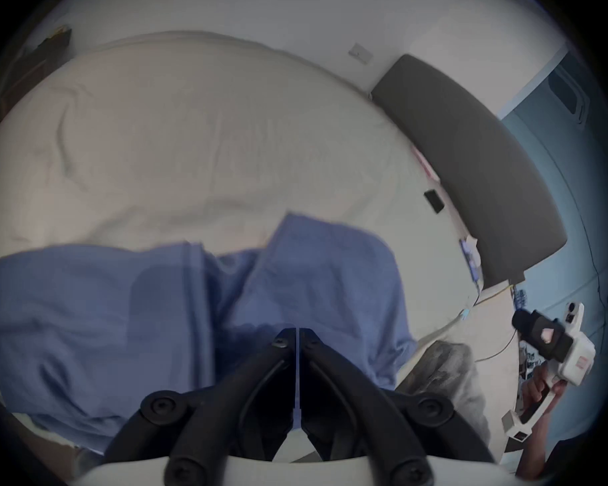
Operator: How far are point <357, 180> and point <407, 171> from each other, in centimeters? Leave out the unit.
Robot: 33.4
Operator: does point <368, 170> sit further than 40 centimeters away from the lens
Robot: no
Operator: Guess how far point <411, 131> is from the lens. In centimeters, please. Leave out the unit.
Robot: 89.1
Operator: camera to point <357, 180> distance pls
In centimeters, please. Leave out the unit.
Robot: 29.4
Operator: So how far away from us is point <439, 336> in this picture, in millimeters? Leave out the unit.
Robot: 245
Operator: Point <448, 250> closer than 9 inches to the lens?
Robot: no
